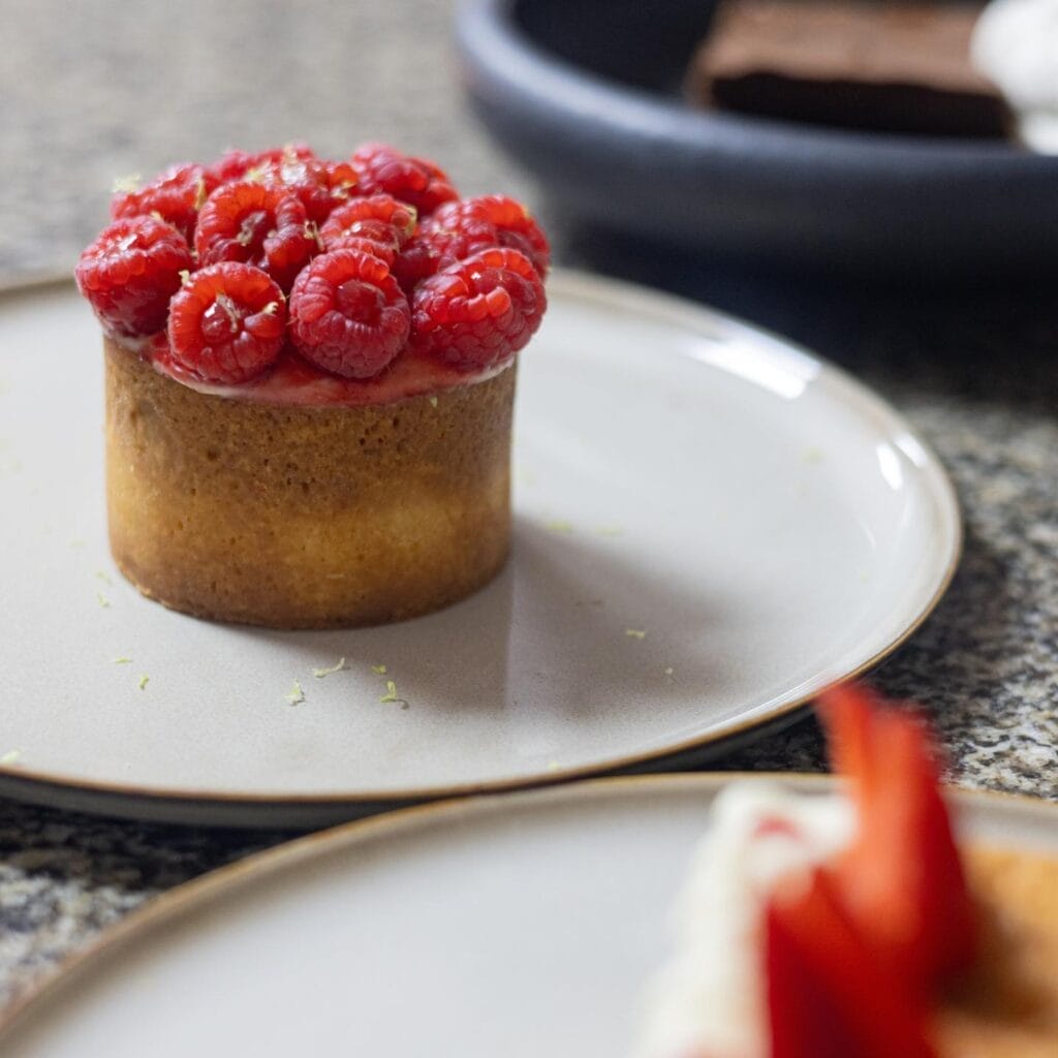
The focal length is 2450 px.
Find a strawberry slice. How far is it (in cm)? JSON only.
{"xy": [898, 843], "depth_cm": 29.9}
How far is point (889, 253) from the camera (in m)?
0.522
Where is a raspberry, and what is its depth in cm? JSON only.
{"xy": [471, 237], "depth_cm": 41.5}
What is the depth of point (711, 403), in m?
0.501
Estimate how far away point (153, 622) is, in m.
0.417
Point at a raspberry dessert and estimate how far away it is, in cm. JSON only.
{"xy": [309, 385], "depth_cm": 40.1}
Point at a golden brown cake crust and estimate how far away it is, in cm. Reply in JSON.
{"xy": [304, 498], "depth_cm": 41.3}
